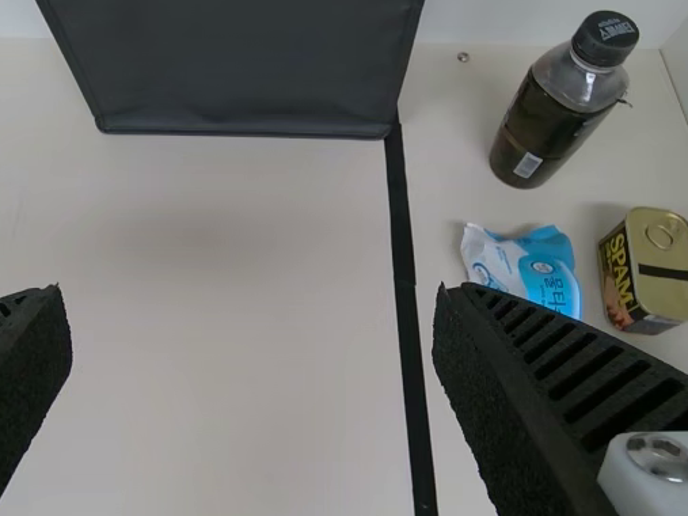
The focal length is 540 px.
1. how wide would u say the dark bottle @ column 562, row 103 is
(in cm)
Probably around 7.4 centimetres.
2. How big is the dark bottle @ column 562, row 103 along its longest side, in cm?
16.9 centimetres end to end.
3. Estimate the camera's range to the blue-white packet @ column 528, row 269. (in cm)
Depth: 42.9 centimetres.
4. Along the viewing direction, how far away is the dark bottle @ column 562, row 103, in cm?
Maybe 42.7 centimetres.
